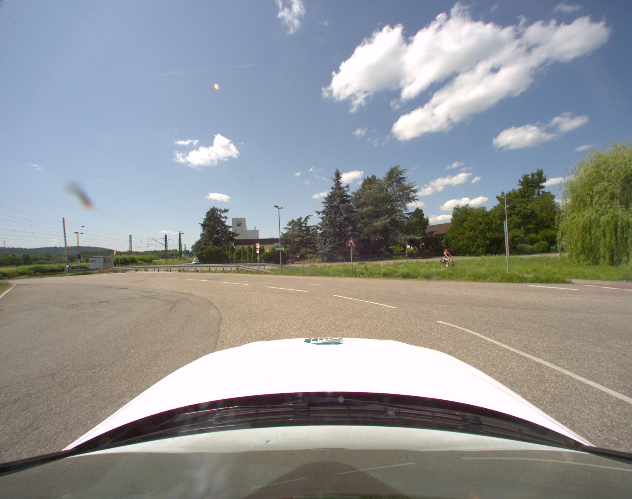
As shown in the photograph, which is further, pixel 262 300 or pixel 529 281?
pixel 529 281

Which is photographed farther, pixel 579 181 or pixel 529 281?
pixel 579 181

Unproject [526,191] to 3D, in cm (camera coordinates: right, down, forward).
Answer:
(4110, -1107, 4716)

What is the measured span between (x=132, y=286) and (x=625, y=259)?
32.3m

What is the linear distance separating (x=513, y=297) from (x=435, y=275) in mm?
6510

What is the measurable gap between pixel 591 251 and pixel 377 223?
79.9ft

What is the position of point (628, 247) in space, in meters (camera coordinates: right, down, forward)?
(21.36, -0.05, 16.37)

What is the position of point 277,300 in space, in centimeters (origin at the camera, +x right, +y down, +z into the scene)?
(-148, 176, 808)

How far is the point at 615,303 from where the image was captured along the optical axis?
638 centimetres

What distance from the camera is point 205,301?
8043mm

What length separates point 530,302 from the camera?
22.3ft

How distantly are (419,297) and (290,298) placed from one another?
4449mm

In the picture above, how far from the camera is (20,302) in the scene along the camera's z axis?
9.94 m

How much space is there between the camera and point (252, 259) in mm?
35598

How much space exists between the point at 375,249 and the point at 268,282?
2911 cm

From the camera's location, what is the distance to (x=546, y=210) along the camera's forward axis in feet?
136

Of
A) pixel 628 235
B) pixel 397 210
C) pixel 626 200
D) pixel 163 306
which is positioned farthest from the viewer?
pixel 397 210

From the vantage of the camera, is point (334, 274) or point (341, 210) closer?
point (334, 274)

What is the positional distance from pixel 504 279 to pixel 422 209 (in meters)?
42.1

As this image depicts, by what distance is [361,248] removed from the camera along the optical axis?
1468 inches

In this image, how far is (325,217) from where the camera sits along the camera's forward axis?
125 feet

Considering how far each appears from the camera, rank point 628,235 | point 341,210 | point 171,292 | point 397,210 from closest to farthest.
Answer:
point 171,292
point 628,235
point 341,210
point 397,210

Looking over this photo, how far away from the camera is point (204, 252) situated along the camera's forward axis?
119 feet
